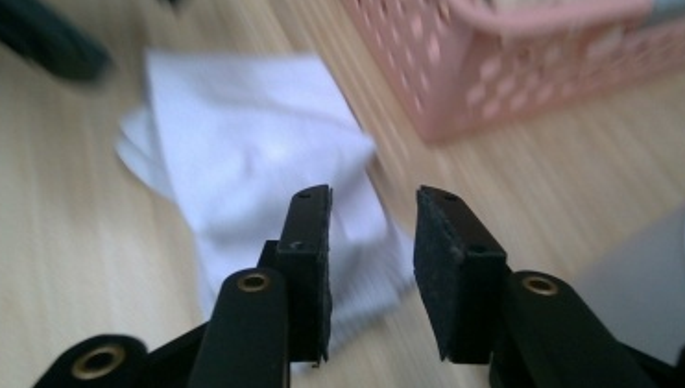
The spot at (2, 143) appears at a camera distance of 0.191 m.
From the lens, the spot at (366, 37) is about 0.222 m away.
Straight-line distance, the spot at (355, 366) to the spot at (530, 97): 0.144 m.
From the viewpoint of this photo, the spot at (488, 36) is 0.135 m away.
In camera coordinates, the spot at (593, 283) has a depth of 0.150 m.
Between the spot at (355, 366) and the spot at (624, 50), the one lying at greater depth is the spot at (624, 50).
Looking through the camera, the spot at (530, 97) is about 0.189 m away.
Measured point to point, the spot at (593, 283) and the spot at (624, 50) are 0.107 m apart.
